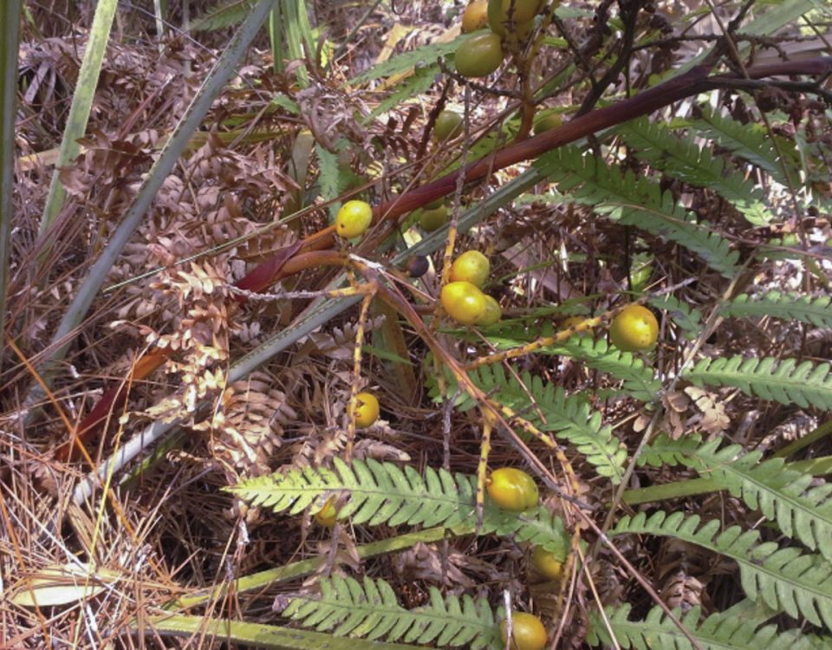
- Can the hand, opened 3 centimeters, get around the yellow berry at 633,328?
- yep
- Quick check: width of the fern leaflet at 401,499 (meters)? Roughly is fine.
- 0.02 meters
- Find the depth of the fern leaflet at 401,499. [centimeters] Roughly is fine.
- 44 centimeters
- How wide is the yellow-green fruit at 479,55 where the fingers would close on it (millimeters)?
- 15 millimeters
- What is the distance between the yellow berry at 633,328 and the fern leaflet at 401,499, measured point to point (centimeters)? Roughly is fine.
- 11 centimeters
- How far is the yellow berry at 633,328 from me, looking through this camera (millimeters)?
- 427 millimeters
